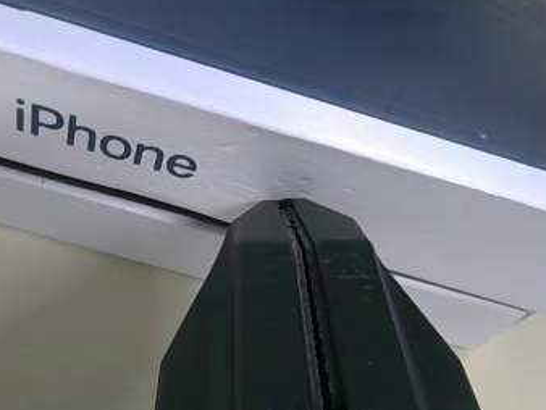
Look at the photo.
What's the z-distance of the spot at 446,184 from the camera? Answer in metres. Approx. 0.093 metres.
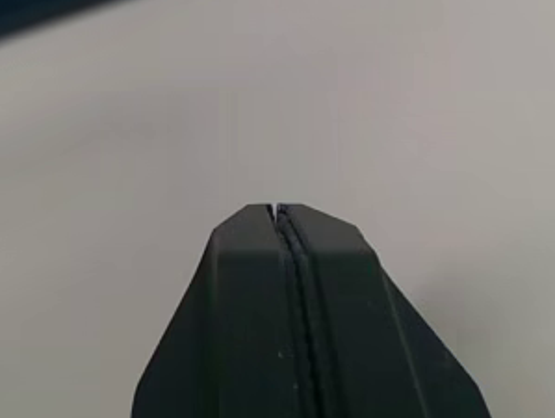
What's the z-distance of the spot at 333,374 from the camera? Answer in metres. Approx. 0.065 metres.
